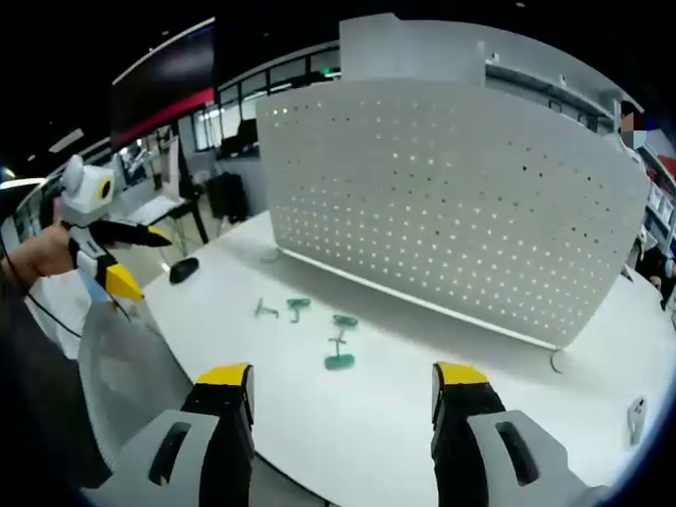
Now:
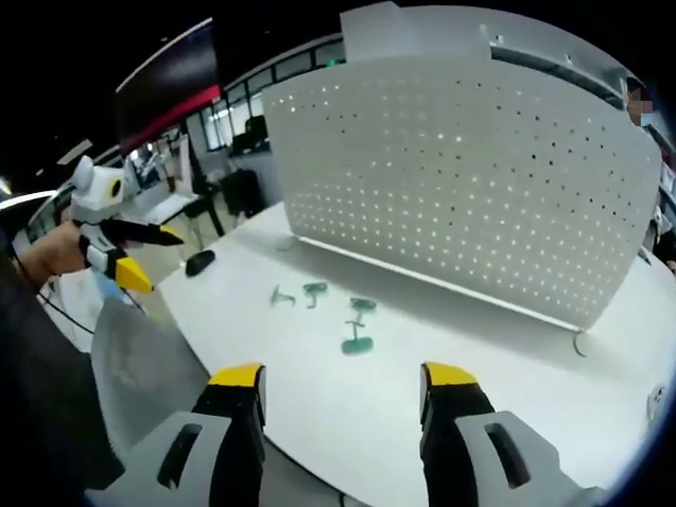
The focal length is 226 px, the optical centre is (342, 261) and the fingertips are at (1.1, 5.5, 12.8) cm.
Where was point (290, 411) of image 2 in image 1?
[276, 420]
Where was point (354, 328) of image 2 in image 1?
[336, 345]
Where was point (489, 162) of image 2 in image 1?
[476, 190]
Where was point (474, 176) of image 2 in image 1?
[460, 202]
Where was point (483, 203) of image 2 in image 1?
[467, 228]
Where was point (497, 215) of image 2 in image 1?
[480, 240]
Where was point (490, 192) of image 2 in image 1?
[475, 218]
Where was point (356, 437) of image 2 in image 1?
[341, 448]
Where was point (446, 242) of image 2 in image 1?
[428, 263]
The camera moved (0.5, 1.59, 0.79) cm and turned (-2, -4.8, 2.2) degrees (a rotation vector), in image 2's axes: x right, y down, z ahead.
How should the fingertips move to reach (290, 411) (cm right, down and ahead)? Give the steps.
In image 1: (276, 420)
Lens distortion: too large to triangulate
Depth ≈ 23.9 cm
Right of the camera ≈ -6.8 cm
Down from the camera ≈ 19.3 cm
From the fingertips = (right, down, depth) - fingertips = (-6.8, 19.3, 23.9) - (1.1, 5.5, 12.8) = (-7.9, 13.8, 11.1) cm
Would the fingertips close on that exact spot? no
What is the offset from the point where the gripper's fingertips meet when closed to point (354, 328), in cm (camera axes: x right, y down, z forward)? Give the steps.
In image 1: (336, 345)
Lens distortion: small
Without the rotation = (336, 345) rotated by (2, 4.8, -2.2) degrees = (358, 336)
Shift in y = 336 - 328 = 8 px, too small to triangulate
Depth ≈ 33.6 cm
Right of the camera ≈ 1.8 cm
Down from the camera ≈ 10.3 cm
From the fingertips = (right, down, depth) - fingertips = (1.8, 10.3, 33.6) - (1.1, 5.5, 12.8) = (0.7, 4.8, 20.8) cm
Would the fingertips close on that exact spot? no
